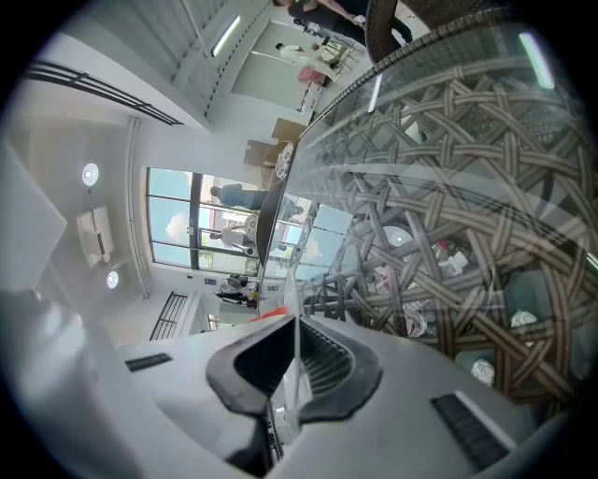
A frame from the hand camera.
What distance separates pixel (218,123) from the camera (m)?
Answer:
~2.56 m
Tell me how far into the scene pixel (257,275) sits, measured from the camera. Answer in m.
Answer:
~4.97 m
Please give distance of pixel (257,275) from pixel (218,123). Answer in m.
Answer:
~4.79 m
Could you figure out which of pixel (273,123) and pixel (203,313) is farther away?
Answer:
pixel (203,313)
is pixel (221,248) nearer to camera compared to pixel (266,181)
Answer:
no
